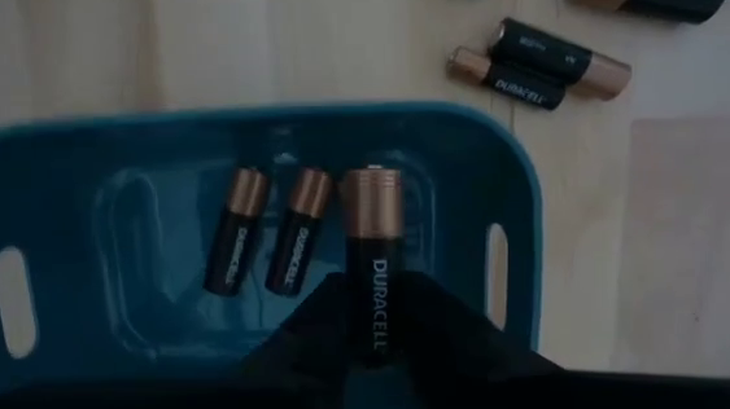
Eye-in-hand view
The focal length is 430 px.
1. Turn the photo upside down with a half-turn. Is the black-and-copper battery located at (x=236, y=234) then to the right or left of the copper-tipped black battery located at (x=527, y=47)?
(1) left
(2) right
(2) right
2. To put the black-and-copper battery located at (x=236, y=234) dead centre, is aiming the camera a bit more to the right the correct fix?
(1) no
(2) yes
(1) no
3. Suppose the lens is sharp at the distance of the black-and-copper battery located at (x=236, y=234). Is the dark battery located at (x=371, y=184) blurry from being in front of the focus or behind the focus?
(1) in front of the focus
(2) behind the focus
(1) in front of the focus
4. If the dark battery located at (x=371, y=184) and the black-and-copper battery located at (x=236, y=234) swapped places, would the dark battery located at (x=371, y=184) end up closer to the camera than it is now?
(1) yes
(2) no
(2) no
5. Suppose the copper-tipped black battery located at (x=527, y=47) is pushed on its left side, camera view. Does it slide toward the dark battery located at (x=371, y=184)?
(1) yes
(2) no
(2) no
